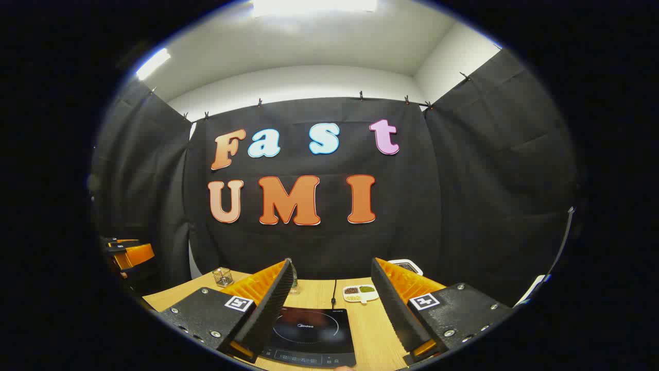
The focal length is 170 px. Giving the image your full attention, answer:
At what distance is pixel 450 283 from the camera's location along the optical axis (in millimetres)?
624

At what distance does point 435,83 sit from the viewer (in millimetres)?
1425

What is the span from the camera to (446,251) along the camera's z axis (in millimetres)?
741

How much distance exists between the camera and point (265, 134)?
95.0 centimetres

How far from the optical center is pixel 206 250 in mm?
795

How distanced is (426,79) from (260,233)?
2.888 metres

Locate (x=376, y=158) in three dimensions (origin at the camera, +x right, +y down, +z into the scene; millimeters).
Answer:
(265, -202, 920)

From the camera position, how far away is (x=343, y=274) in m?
0.787

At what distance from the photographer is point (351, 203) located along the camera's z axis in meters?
0.866

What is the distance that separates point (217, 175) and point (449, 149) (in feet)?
4.922

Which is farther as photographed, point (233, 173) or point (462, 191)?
point (233, 173)

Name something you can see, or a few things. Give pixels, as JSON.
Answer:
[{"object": "induction cooktop", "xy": [309, 334]}]

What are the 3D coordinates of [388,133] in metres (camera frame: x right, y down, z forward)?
(0.371, -0.410, 0.955)

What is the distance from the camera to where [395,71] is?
1.822 metres

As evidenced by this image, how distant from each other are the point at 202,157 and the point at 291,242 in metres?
0.878

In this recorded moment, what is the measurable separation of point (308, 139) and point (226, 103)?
139.4cm
